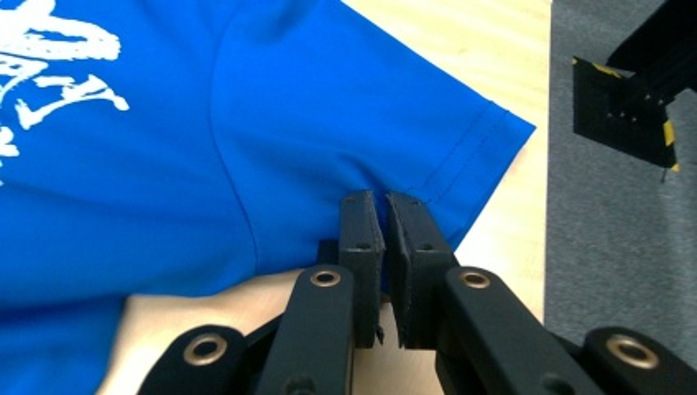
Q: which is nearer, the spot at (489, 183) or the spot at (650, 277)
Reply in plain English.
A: Going with the spot at (489, 183).
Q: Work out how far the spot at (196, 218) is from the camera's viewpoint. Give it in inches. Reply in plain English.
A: I'd say 3.8 inches.
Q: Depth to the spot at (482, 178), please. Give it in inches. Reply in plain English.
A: It's about 4.6 inches away.
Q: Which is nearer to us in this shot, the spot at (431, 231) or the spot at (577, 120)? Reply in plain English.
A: Should be the spot at (431, 231).
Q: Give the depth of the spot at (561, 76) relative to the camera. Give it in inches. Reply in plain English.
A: It's about 43.5 inches away.
